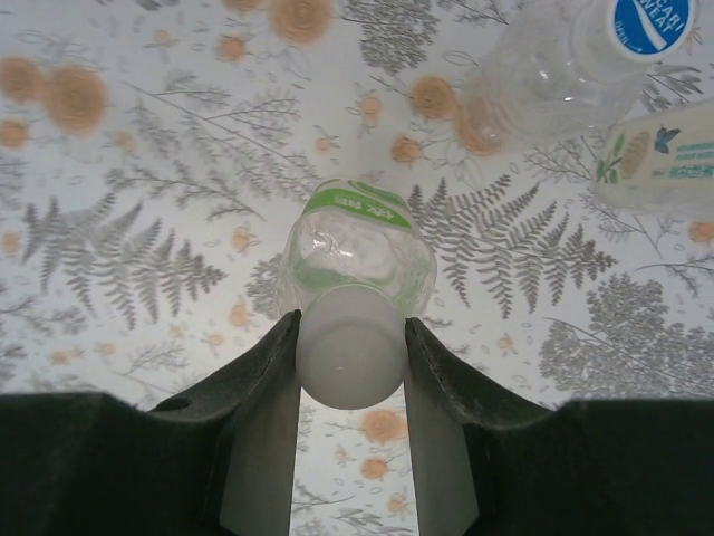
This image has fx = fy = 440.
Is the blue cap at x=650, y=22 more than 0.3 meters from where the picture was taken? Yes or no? No.
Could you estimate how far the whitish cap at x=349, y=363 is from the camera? 0.12 meters.
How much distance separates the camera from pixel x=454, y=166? 0.31 meters.
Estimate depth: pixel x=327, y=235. 0.17 meters.
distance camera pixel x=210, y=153 0.31 meters.
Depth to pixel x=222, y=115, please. 0.31 meters.
